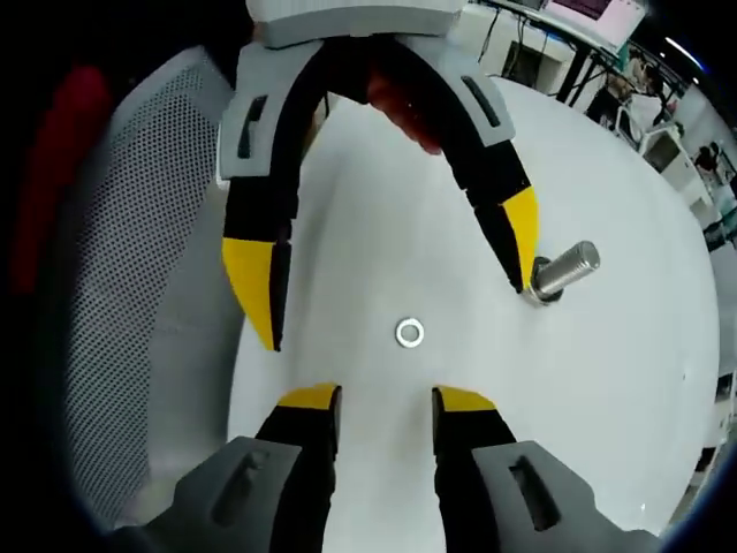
The estimated depth of the point at <215, 116> from the camera is 135 mm.
In the depth comparison of the point at <234, 174> and the point at <195, 347>, the closer one is the point at <234, 174>.
The camera depth at the point at <306, 343> is 154 mm.
The point at <385, 288> lies at roughly 165 mm from the camera.
Going straight from the point at <385, 288> to the point at <321, 353> covers 60 mm.
